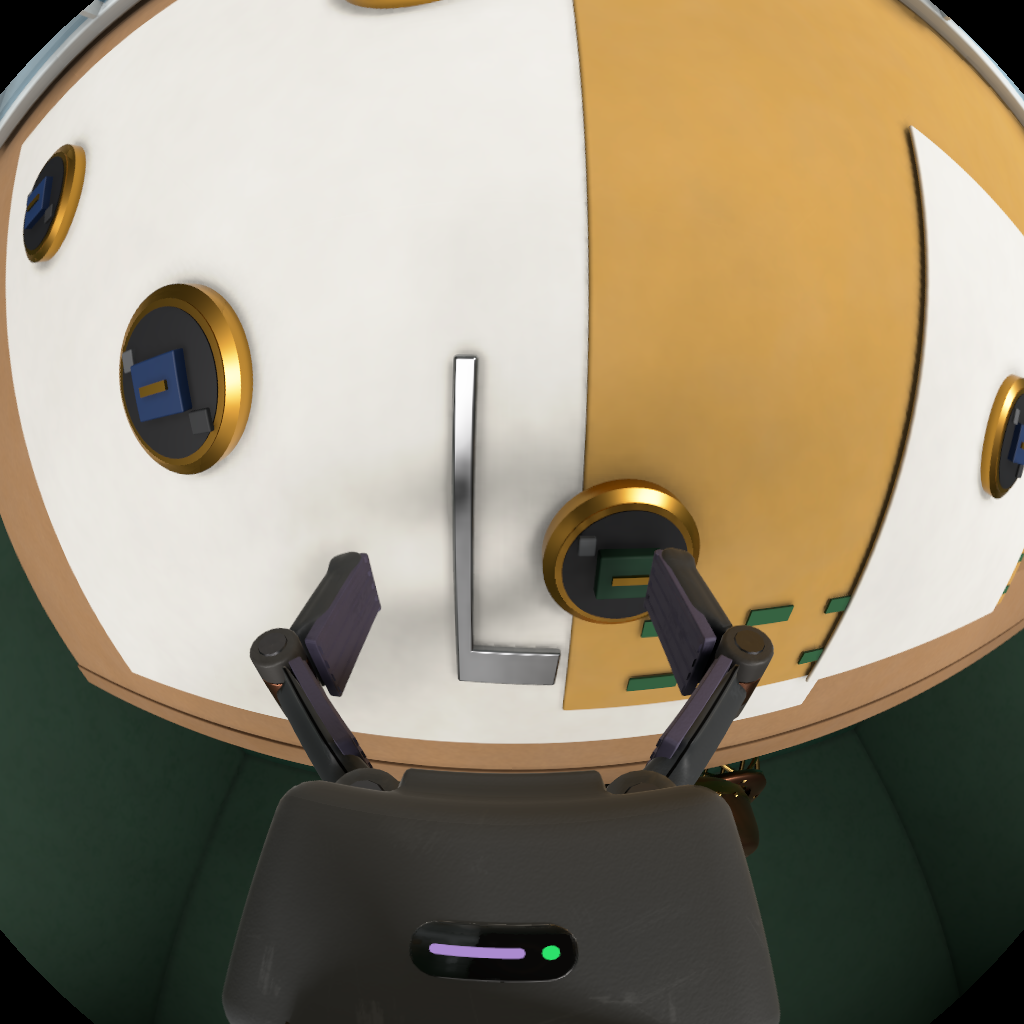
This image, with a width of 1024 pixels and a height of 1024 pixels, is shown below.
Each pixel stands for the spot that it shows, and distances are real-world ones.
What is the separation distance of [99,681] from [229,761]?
2092mm

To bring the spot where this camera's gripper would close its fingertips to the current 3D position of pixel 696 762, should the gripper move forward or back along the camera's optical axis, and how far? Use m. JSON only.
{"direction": "back", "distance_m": 0.069}

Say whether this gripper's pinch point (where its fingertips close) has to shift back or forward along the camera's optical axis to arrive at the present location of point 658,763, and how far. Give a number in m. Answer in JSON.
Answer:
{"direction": "back", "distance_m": 0.068}

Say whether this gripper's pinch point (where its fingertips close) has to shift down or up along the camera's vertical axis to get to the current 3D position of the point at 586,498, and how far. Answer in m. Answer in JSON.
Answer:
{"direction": "up", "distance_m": 0.029}

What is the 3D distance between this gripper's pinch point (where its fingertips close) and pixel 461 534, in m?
0.052

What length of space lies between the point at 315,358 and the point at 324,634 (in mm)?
118

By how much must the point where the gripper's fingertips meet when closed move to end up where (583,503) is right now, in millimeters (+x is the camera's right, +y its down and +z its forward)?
(30, -27, 30)

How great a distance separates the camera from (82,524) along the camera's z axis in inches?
7.53

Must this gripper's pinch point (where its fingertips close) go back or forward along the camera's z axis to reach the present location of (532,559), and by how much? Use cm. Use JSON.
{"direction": "forward", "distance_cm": 5.8}

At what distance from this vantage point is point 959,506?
0.534 feet

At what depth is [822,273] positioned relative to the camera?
0.120 meters

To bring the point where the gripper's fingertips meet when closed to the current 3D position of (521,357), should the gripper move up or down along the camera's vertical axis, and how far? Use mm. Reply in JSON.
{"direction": "up", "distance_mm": 85}

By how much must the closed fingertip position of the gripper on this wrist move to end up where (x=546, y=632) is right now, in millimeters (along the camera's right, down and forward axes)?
(20, 44, 80)

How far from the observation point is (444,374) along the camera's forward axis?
0.153 m

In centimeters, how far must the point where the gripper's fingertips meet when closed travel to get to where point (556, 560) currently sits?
4.3

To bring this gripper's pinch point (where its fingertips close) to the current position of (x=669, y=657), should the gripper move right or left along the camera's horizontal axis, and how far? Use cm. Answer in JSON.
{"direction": "right", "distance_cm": 4.8}

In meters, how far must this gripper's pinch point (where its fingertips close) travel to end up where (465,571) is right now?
0.059

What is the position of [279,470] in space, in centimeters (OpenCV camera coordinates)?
(-11.4, -2.0, 17.2)

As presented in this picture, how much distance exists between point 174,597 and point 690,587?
325mm

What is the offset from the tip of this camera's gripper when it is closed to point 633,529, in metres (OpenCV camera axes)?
(0.052, -0.016, 0.029)
